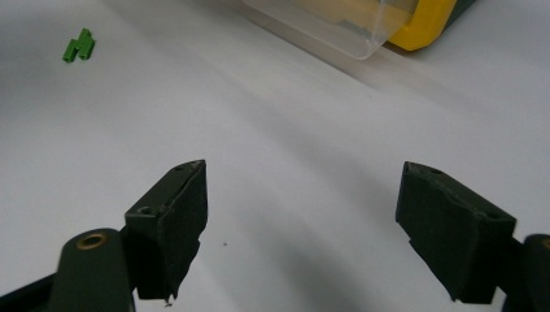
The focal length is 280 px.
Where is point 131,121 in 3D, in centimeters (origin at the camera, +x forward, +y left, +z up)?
(19.6, 10.0, 2.4)

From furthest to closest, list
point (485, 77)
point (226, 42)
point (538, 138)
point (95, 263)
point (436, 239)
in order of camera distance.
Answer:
point (226, 42)
point (485, 77)
point (538, 138)
point (436, 239)
point (95, 263)

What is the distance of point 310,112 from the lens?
0.186 meters

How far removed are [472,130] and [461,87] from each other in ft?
0.119

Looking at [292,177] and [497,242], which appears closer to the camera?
[497,242]

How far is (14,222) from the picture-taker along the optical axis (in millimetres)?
164

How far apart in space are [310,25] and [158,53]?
0.125 metres

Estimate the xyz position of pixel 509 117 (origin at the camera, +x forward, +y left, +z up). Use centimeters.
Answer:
(17.5, -14.7, 2.4)

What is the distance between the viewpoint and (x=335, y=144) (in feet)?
0.562

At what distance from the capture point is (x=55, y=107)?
21.1cm

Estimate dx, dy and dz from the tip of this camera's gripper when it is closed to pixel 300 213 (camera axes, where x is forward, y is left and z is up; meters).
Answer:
(0.038, -0.005, -0.024)

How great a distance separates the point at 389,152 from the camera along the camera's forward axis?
16.6cm

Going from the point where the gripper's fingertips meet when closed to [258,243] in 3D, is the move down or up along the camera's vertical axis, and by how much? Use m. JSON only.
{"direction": "down", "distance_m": 0.038}

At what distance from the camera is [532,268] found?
0.188ft

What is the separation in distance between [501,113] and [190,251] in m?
0.201

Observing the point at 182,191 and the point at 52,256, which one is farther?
the point at 52,256

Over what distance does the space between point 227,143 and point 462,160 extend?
139 mm

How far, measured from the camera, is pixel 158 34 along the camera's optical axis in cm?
24.6

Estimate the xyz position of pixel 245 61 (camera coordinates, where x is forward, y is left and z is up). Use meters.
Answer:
(0.218, 0.022, 0.072)

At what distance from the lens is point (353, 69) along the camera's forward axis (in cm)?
20.5

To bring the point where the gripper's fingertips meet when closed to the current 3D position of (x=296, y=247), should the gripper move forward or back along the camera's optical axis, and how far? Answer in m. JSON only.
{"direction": "forward", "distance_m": 0.030}

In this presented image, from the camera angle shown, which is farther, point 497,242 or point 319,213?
point 319,213

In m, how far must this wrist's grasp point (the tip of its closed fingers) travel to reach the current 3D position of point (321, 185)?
0.050

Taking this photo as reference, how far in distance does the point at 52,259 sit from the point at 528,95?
303 mm

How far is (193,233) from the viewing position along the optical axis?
0.272 ft

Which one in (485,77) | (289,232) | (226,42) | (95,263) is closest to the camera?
(95,263)
